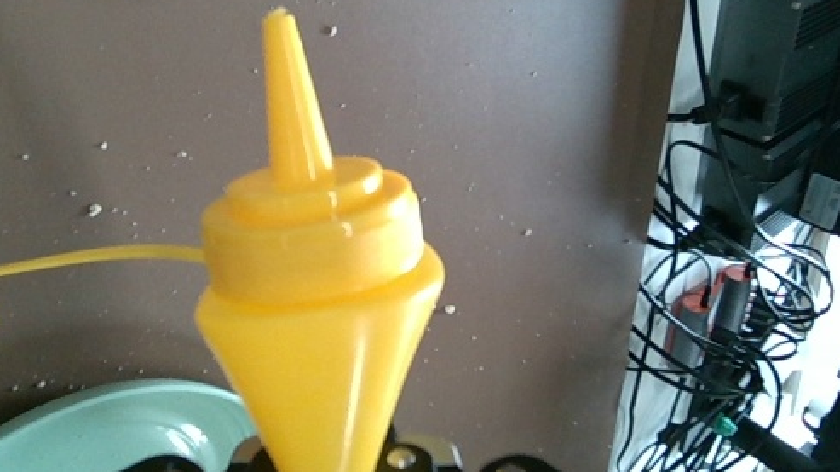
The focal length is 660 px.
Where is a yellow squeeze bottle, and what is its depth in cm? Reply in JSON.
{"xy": [316, 307], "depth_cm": 10.9}
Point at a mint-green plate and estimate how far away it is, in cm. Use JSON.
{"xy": [80, 438], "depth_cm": 30.5}
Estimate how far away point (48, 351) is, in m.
0.287
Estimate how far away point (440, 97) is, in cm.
36.9
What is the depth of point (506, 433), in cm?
55.9
